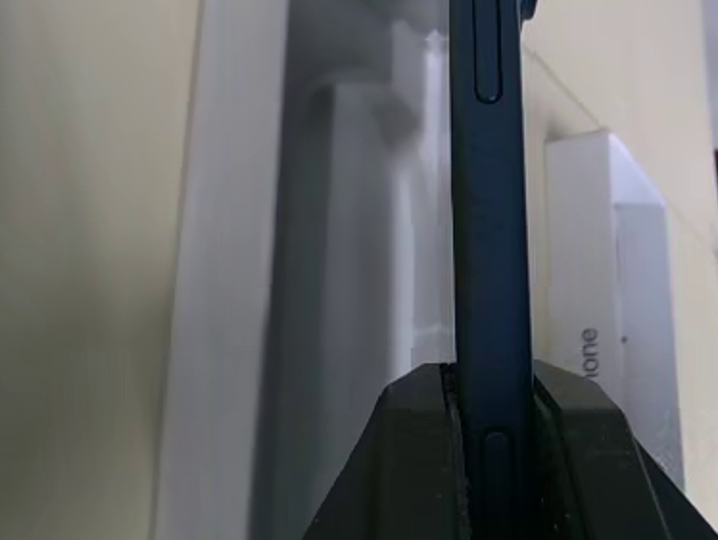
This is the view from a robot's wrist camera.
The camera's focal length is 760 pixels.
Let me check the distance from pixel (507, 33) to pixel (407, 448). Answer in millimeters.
Estimated: 48 mm.

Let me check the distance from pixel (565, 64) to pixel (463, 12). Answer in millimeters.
Estimated: 267 mm.

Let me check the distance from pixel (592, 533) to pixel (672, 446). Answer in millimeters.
Estimated: 290 mm.

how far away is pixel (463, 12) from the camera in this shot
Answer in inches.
The camera is 3.4 in from pixel (463, 12).

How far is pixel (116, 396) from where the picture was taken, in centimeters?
About 12.4 cm.

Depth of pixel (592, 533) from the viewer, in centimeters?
5.9 cm or so.

